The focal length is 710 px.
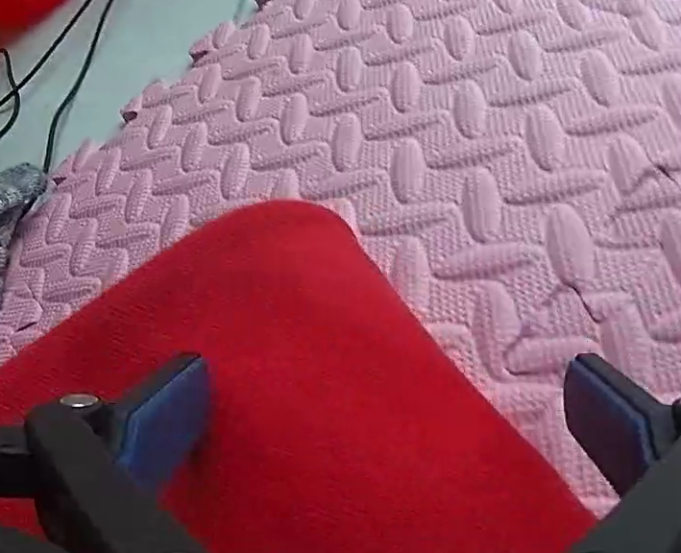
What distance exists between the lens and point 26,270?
34.1cm

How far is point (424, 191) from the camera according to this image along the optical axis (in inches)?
10.49

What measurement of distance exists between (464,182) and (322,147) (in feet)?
0.241

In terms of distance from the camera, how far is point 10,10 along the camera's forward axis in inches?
22.73

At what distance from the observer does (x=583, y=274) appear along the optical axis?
21.8 centimetres

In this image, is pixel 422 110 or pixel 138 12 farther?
pixel 138 12

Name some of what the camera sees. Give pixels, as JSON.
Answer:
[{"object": "garment", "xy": [282, 363]}]

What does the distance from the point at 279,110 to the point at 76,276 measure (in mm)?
125

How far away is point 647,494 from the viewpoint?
68 mm

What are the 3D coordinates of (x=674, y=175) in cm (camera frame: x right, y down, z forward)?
(11.4, -3.3, 22.4)

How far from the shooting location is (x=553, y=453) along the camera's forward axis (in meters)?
0.189

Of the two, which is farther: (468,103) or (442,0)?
(442,0)

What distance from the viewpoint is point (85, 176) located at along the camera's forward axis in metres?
0.370

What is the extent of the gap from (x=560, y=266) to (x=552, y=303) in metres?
0.014

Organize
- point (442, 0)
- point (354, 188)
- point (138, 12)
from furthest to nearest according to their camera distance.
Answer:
point (138, 12) → point (442, 0) → point (354, 188)

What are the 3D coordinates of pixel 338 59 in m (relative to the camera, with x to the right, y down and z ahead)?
(-0.002, -0.107, 0.341)

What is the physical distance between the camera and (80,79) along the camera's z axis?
1.531ft

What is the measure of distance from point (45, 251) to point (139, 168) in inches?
2.56
